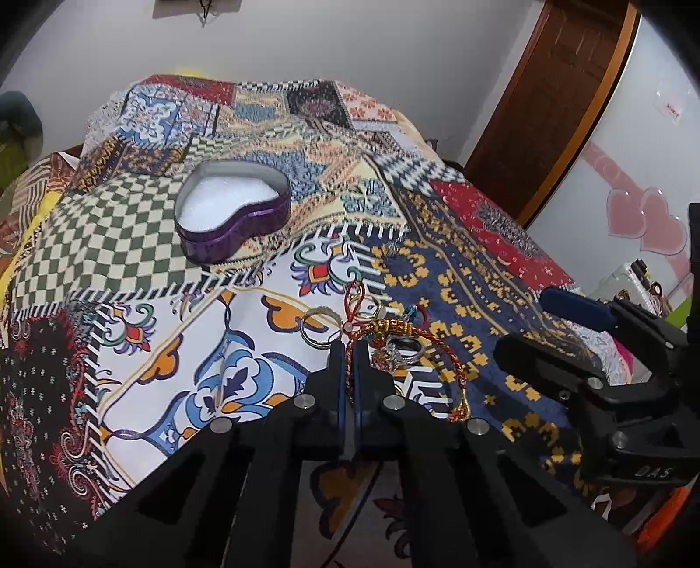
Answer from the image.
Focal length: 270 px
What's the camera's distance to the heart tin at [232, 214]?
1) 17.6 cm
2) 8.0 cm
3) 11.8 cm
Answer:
1
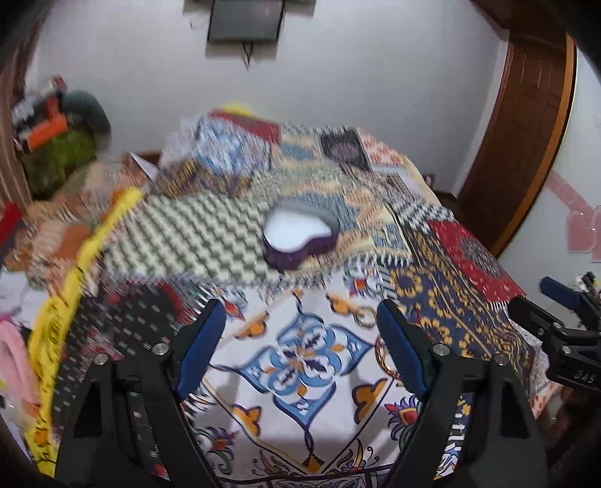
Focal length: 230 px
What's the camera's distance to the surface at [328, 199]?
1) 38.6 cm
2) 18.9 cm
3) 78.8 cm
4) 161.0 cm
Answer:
1
